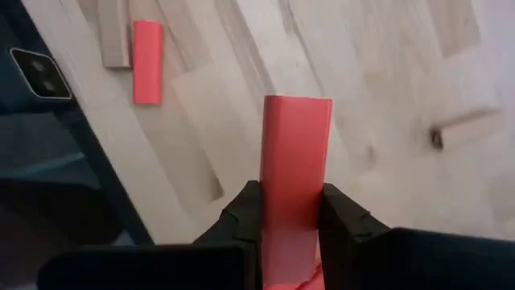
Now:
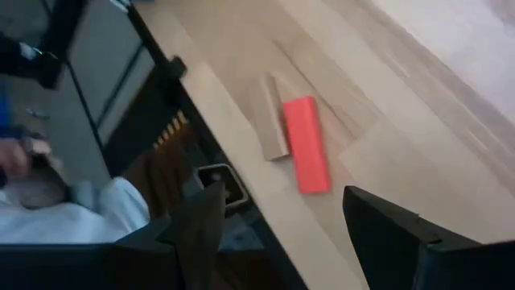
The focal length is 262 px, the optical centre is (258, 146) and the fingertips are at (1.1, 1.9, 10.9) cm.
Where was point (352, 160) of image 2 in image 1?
[181, 87]
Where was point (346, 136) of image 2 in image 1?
[181, 66]
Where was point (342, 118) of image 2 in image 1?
[182, 52]
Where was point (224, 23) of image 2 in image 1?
out of view
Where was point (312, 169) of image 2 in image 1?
[149, 85]
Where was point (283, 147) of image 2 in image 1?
[125, 59]
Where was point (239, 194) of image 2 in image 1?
[64, 92]
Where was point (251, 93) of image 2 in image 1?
[101, 0]
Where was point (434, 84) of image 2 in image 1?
[245, 50]
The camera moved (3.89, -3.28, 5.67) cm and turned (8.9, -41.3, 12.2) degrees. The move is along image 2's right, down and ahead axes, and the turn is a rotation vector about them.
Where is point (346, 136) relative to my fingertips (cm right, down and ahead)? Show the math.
Match in image 1: (181, 66)
Lens distortion: small
Without the rotation = (181, 66) rotated by (-8.9, 41.3, -12.2) degrees = (366, 105)
Parallax in y = 105 - 136 = -31 px
Pixels from centre = 105 - 146 = -41 px
Depth = (focal length · move down - pixels from centre · move ahead) / parallax = (262 · (-3.28) - (-41) · 5.67) / (-31) = (-859.36 - (-232.47)) / (-31) = -626.89 / (-31) = 20.2 cm
Right of the camera = (x - centre x) · depth / focal length = (346 - 258) · 20.2 / 262 = 6.8 cm
Down from the camera = (y - centre y) · depth / focal length = (136 - 146) · 20.2 / 262 = -0.8 cm
From the fingertips = (right, down, depth) - fingertips = (6.8, -0.8, 20.2) - (1.1, 1.9, 10.9) = (5.7, -2.7, 9.3) cm
Would closing now pinch that exact spot? no
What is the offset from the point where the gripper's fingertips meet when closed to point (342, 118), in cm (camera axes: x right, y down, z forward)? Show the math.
Match in image 1: (182, 52)
Lens distortion: small
Without the rotation = (182, 52) rotated by (-8.9, 41.3, -12.2) degrees = (364, 92)
Parallax in y = 92 - 118 = -26 px
Pixels from centre = 92 - 146 = -54 px
Depth = (focal length · move down - pixels from centre · move ahead) / parallax = (262 · (-3.28) - (-54) · 5.67) / (-26) = (-859.36 - (-306.18)) / (-26) = -553.18 / (-26) = 21.3 cm
Right of the camera = (x - centre x) · depth / focal length = (342 - 258) · 21.3 / 262 = 6.8 cm
Down from the camera = (y - centre y) · depth / focal length = (118 - 146) · 21.3 / 262 = -2.3 cm
From the fingertips = (right, down, depth) - fingertips = (6.8, -2.3, 21.3) - (1.1, 1.9, 10.9) = (5.7, -4.2, 10.4) cm
Would closing now pinch that exact spot? no
